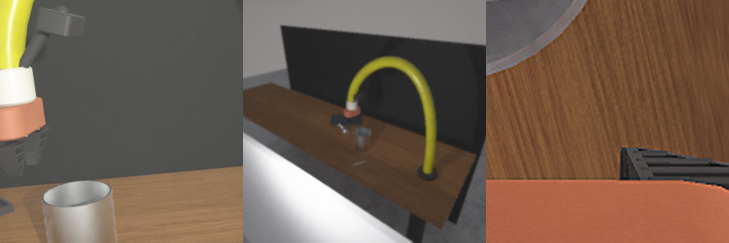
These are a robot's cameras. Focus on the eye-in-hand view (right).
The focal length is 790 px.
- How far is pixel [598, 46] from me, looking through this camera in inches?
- 11.9 in
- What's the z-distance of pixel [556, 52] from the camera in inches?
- 11.9 in
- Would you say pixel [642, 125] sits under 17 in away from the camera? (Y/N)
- Y
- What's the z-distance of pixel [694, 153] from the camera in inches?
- 12.6 in
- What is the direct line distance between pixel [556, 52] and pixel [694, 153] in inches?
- 2.7 in
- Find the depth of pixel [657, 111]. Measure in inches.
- 12.3 in
